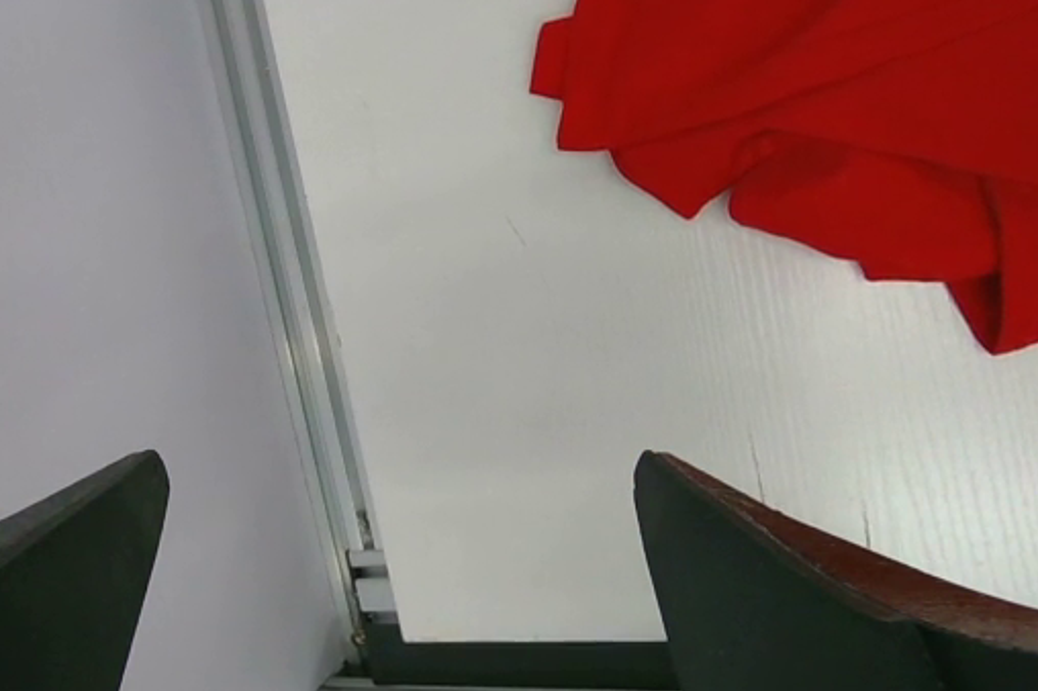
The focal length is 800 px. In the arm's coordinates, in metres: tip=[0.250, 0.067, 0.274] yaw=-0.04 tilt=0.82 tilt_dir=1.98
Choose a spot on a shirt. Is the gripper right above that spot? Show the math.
Shirt: pixel (830, 58)
Spot straight below the gripper: (639, 328)
Gap right in the picture: about 0.073 m
Gap up in the picture: about 0.110 m
Picture right, in the arm's axes = (cos(yaw), sin(yaw)) = (cos(-0.04), sin(-0.04)) = (0.999, -0.040)
Picture up, in the arm's axes = (-sin(yaw), cos(yaw)) = (0.040, 0.999)
Move = gap right * picture right + gap up * picture up = 0.073 * (0.999, -0.040) + 0.110 * (0.040, 0.999) = (0.077, 0.107) m
Target = tip + move = (0.250, 0.067) + (0.077, 0.107) = (0.327, 0.174) m
Distance to move = sqrt(0.077^2 + 0.107^2) = 0.132 m
Lined up (within 0.02 m)? 0.132 >= 0.02, so no
